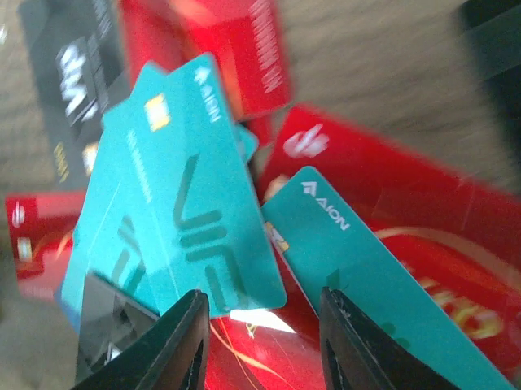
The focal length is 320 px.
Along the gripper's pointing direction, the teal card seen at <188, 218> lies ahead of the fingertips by 27 millimeters.
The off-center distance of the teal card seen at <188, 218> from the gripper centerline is 27 millimeters left.
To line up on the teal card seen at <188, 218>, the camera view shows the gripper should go up.
